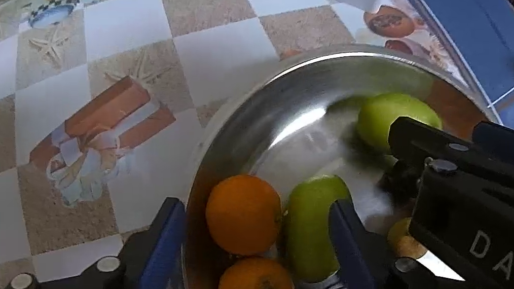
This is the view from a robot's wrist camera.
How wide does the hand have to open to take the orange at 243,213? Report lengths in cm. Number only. 3.5
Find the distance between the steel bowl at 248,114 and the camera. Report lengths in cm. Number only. 16.6
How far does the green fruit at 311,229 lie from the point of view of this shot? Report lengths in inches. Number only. 5.4
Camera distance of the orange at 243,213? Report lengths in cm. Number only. 13.6
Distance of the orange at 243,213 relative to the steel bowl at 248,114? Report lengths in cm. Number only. 5.4
